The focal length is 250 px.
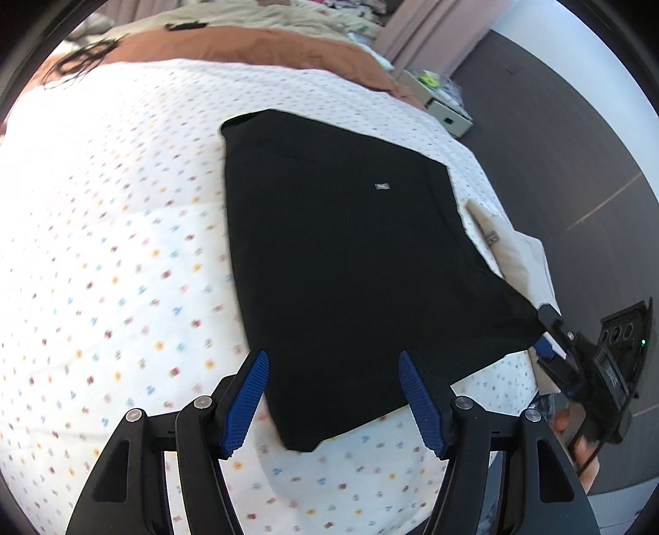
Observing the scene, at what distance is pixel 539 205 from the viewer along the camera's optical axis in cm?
100.8

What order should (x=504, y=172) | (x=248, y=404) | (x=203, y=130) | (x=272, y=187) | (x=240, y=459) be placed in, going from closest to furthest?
(x=248, y=404), (x=240, y=459), (x=272, y=187), (x=203, y=130), (x=504, y=172)

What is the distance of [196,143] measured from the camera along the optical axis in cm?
26.6

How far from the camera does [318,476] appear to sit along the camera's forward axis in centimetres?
16.7

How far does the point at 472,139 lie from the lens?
1.268 metres

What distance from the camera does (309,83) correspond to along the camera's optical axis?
44.8 centimetres

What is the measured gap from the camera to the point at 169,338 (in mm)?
169

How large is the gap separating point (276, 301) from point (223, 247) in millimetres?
79

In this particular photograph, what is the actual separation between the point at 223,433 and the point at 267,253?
0.164 metres

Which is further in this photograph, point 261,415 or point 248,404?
point 261,415

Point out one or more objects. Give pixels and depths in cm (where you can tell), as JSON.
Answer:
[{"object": "bed", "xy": [103, 246]}, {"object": "garment", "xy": [354, 263], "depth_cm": 22.7}]

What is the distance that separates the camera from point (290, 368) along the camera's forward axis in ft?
0.587

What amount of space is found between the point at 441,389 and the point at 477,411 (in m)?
0.017

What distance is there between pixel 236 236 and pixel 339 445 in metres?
0.206

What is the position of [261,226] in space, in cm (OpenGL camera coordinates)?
(-6.2, 5.1, -21.3)

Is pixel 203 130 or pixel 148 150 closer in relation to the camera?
pixel 148 150

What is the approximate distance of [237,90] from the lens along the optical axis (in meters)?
0.353

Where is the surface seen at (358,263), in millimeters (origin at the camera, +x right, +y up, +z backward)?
(26, 20, -229)
